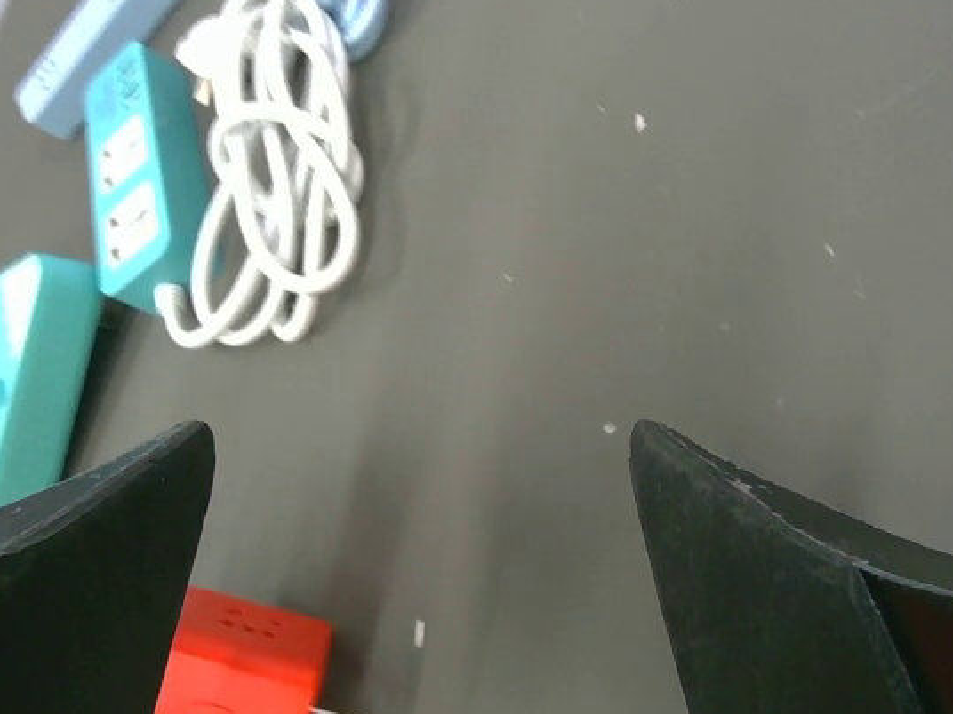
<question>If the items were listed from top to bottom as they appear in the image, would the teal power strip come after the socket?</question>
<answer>no</answer>
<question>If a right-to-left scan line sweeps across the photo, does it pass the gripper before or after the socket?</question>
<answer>before</answer>
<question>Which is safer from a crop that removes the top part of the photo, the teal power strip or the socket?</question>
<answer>the socket</answer>
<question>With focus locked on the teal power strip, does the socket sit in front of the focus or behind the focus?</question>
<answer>in front of the focus</answer>
